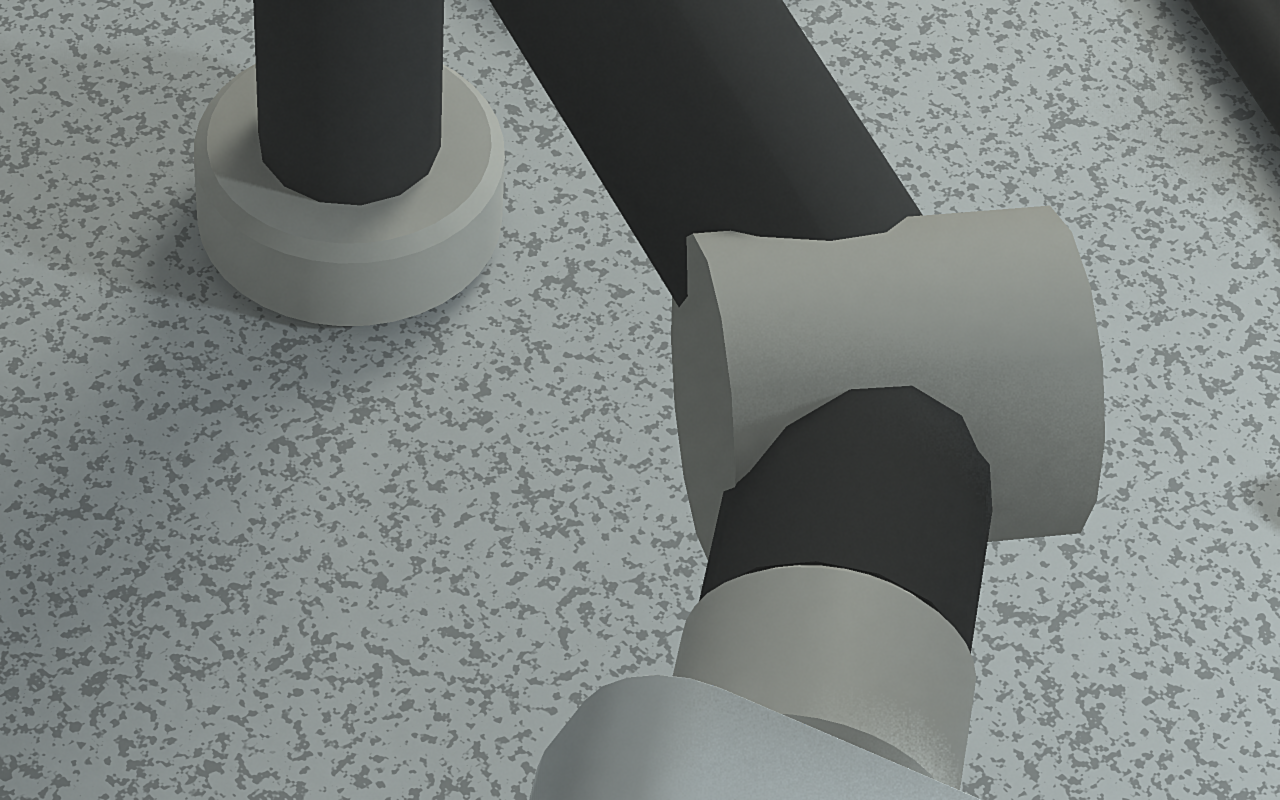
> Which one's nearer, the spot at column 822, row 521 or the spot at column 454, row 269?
The spot at column 822, row 521.
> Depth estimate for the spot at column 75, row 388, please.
0.937 meters.
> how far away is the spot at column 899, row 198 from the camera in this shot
0.674 meters.
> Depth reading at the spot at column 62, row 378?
0.939 meters.
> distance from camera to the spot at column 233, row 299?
0.963 meters.
